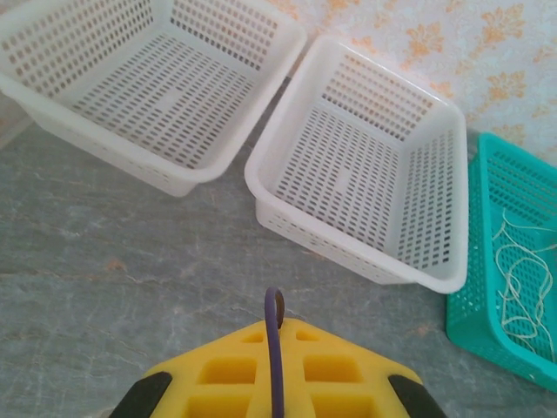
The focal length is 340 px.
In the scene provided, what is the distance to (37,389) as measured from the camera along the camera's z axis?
284 millimetres

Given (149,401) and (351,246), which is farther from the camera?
(351,246)

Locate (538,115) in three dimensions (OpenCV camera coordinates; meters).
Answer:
(0.410, -0.147, 0.527)

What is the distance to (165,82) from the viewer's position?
495 millimetres

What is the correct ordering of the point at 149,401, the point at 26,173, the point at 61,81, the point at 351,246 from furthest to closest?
the point at 61,81 > the point at 26,173 > the point at 351,246 > the point at 149,401

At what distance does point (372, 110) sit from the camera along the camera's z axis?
0.576 metres

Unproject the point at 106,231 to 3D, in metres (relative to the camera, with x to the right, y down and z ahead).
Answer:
(-0.181, 0.023, 0.368)

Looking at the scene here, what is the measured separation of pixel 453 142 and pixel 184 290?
42.7cm

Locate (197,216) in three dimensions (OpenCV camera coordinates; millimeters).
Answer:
(-92, 8, 412)

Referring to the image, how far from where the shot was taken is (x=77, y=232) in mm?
357

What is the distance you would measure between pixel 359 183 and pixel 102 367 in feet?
1.317

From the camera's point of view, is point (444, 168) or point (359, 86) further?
point (359, 86)

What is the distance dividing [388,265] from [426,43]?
14.09 inches

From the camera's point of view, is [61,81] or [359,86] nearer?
[61,81]

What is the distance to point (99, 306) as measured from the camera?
33.0 centimetres

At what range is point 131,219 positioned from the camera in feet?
1.258

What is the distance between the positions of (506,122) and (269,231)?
43.5 cm

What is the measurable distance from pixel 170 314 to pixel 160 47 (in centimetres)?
40.9

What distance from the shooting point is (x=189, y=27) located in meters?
0.547

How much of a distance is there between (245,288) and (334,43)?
0.387 m

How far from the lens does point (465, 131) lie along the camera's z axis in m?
0.507

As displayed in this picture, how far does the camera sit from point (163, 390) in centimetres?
5.9

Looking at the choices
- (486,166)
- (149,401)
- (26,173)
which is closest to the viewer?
(149,401)

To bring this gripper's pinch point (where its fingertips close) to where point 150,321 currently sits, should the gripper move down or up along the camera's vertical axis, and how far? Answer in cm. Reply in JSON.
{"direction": "down", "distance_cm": 7.6}

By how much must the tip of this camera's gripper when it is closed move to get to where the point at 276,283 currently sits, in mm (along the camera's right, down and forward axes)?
(1, 52, 309)

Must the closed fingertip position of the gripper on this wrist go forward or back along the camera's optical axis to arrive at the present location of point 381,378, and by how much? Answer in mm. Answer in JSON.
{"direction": "back", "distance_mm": 31}

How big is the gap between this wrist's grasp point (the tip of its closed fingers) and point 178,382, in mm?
37
